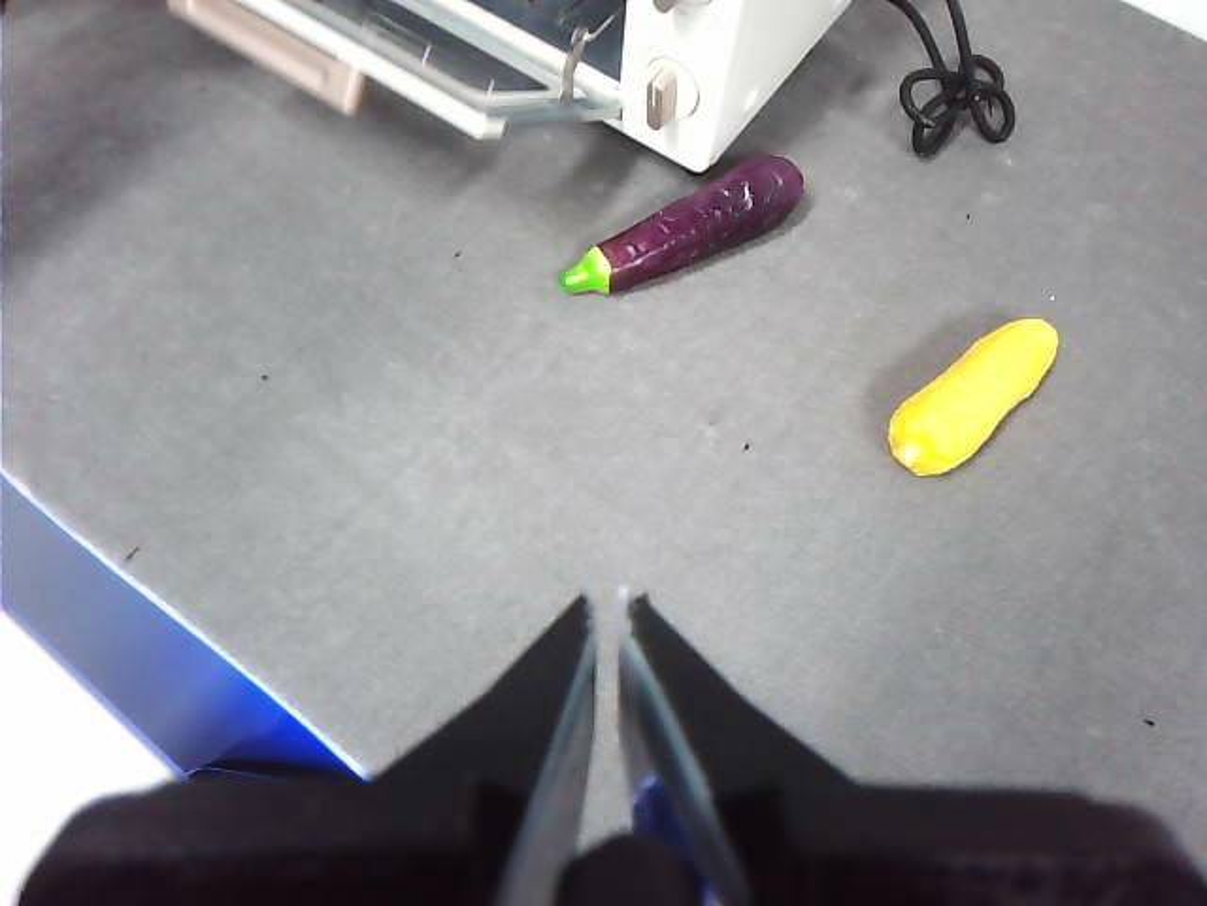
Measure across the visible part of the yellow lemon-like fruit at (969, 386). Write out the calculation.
True size: about 4.1 cm
Edge pixels: (951, 364), (999, 423)
Size in the image = sqrt((999 - 951)^2 + (423 - 364)^2) = 76 px
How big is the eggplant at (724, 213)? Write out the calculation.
True size: about 15.1 cm
Edge pixels: (589, 291), (798, 171)
Size in the image = sqrt((798 - 589)^2 + (291 - 171)^2) = 241 px
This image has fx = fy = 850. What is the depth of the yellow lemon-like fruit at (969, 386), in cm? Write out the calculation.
Distance from the camera = focal length * true size / size in the image = 850 * 4.1 / 76 = 45.9 cm
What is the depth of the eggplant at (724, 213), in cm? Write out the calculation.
Distance from the camera = focal length * true size / size in the image = 850 * 15.1 / 241 = 53.3 cm
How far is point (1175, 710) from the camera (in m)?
0.435
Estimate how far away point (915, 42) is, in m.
0.640
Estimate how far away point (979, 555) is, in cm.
46.4
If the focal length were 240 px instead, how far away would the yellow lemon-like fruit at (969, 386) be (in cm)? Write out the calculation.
Distance from the camera = focal length * true size / size in the image = 240 * 4.1 / 76 = 12.9 cm
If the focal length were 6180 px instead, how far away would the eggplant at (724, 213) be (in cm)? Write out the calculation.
Distance from the camera = focal length * true size / size in the image = 6180 * 15.1 / 241 = 387.2 cm
